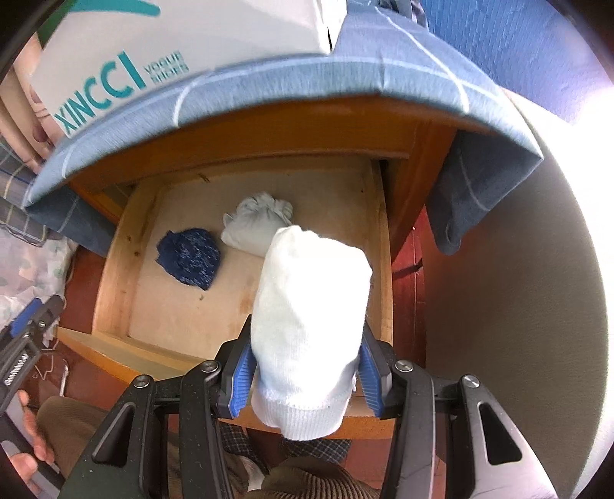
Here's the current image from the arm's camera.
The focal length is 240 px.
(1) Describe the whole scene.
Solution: A black gripper with blue pads holds a white bundle of fabric above an open wooden drawer with two small bunched cloths in it. The drawer belongs to a wooden table covered with a blue cloth, and a white box with teal lettering sits on top. The floor below is reddish.
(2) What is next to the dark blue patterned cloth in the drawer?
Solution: A small bunched pale cloth is next to it.
(3) i need the depth for the open drawer at pixel (115, 269)
Measure in inches. Reply in plain English.
Solution: The depth is 10.2 inches.
(4) Need depth of pixel (202, 148) from the camera. Measure in inches. Reply in plain English.
Solution: I'd estimate 6.5 inches.
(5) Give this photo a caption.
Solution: A gripper holds a rolled white cloth over an open wooden drawer.
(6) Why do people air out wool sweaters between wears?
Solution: Airing them out lets odors and moisture escape, so they need washing less often.
